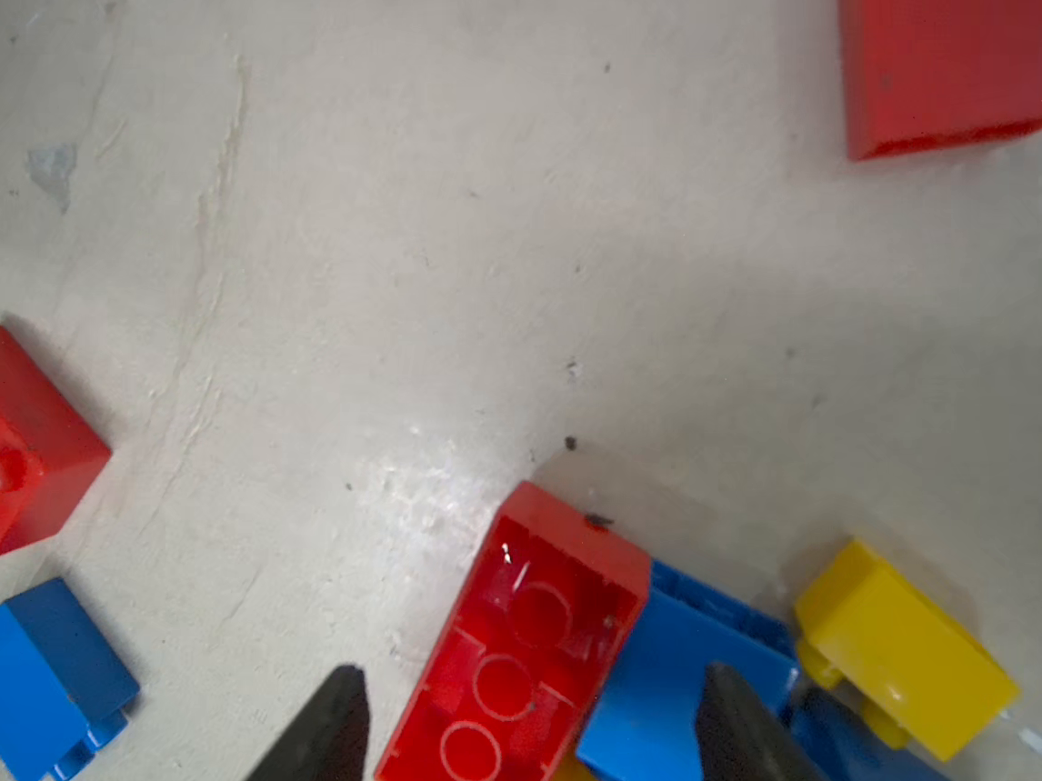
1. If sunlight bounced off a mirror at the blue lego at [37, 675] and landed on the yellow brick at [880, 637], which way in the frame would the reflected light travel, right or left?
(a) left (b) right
b
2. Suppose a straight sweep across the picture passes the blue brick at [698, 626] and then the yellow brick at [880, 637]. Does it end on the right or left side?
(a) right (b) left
a
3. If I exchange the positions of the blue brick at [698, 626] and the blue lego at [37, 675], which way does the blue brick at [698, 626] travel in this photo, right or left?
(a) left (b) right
a
